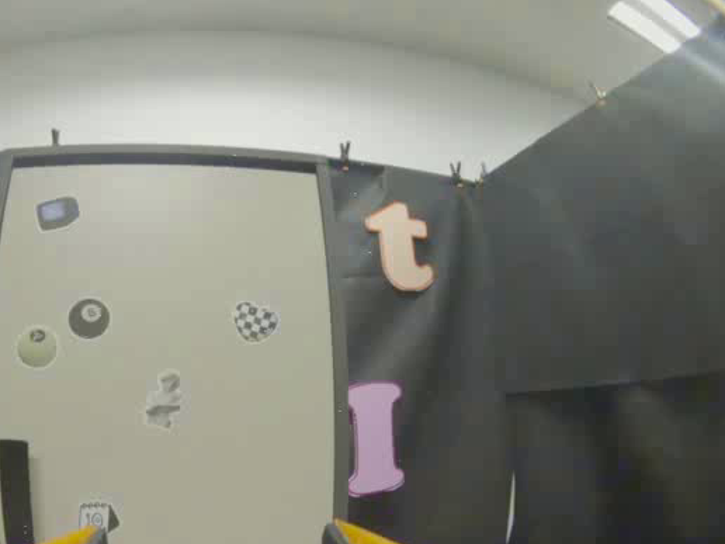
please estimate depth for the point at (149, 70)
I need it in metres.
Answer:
1.457
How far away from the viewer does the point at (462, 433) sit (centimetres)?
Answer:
113.4
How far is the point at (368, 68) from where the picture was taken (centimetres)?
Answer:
181.8
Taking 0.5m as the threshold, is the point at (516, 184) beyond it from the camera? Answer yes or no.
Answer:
Yes
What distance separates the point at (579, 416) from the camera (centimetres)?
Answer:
91.2
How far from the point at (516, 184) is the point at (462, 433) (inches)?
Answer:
29.9
